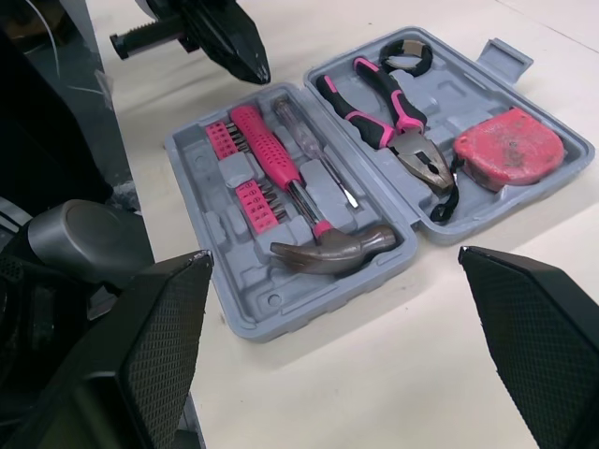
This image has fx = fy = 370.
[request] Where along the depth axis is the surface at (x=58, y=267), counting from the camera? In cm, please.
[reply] The depth is 36.4 cm.
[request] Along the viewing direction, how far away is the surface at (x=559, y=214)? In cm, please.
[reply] Depth: 22.6 cm.
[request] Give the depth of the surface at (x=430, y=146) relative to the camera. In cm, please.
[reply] Somewhere near 25.3 cm.
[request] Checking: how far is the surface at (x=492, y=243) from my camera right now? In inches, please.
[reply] Looks like 8.8 in.
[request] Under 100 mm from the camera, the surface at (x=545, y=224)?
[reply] nope
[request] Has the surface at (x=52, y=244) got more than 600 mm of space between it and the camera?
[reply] nope
